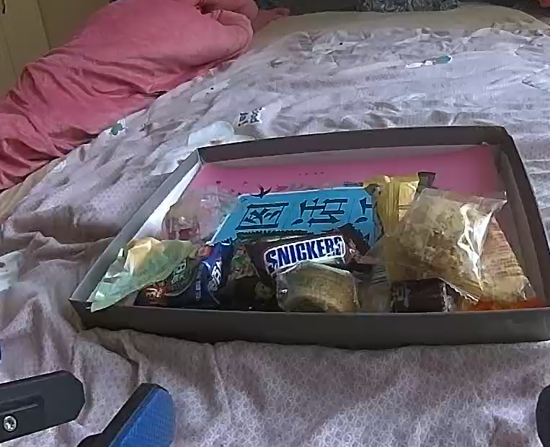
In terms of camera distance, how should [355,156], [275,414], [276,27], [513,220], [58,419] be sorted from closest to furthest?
1. [58,419]
2. [275,414]
3. [513,220]
4. [355,156]
5. [276,27]

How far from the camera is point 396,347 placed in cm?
21.3

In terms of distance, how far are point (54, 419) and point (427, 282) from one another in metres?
0.18

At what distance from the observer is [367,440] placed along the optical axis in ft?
0.61

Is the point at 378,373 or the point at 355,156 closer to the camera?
the point at 378,373

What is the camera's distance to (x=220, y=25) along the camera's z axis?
0.97 m

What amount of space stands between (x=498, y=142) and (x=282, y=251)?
0.23 meters

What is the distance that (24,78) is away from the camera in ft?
2.49

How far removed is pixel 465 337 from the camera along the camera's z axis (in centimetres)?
19.7

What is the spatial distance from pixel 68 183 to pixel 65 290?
0.773 feet

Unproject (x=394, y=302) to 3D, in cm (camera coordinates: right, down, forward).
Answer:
(6.0, 4.0, 21.5)

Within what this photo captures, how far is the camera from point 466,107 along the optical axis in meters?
0.51

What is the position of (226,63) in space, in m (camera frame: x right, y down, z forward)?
(-0.123, -0.373, 0.994)

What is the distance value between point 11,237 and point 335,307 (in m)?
0.39

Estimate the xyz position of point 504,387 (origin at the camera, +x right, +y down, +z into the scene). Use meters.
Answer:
(0.108, 0.078, 0.180)

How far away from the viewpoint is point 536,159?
0.35 meters

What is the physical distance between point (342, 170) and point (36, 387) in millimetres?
321

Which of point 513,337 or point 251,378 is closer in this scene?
point 513,337

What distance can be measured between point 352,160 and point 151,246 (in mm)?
201

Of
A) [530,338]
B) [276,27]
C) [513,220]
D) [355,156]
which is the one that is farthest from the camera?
[276,27]

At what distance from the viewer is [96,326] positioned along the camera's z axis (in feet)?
0.93

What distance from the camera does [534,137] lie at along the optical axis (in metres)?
0.37

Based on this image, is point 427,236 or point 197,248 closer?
point 427,236
